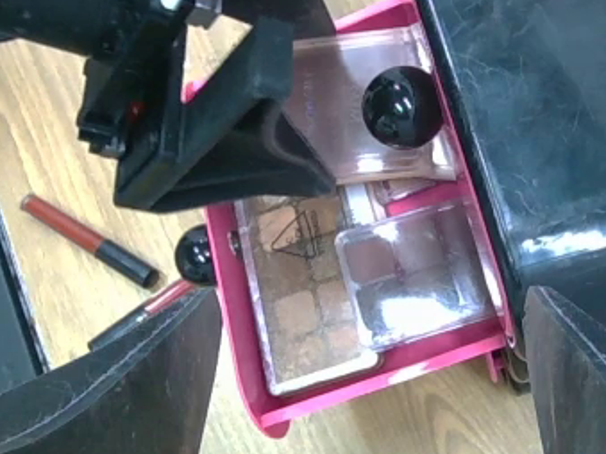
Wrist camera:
Depth-wise, along the approach, the shiny black knob at x=403, y=118 lies in front of the fingers by 4.1 inches.
I need to move sideways to line up with the shiny black knob at x=403, y=118, and the move is 0.3 inches to the right.
